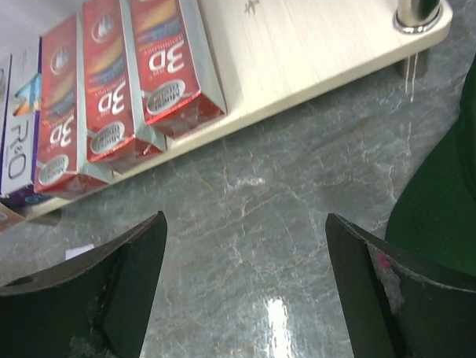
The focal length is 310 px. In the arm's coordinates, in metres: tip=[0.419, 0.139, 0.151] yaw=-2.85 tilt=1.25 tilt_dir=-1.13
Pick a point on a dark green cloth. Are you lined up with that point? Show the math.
Dark green cloth: at (445, 218)
Going straight down, the gripper lands at: (312, 252)
Gap right in the image ≈ 0.099 m
Gap up in the image ≈ 0.012 m
Image right, in the arm's axes = (cos(yaw), sin(yaw)) = (cos(-2.85), sin(-2.85)) = (-0.958, -0.287)
Image up, in the arm's axes = (-sin(yaw), cos(yaw)) = (0.287, -0.958)
Move = gap right × image right + gap up × image up = 0.099 × (-0.958, -0.287) + 0.012 × (0.287, -0.958) = (-0.091, -0.040) m
Goal = tip + move = (0.419, 0.139) + (-0.091, -0.040) = (0.328, 0.099) m
Distance to move = √((-0.091)² + (-0.040)²) = 0.099 m
Lined up (within 0.02 m)? 0.099 ≥ 0.02, so no
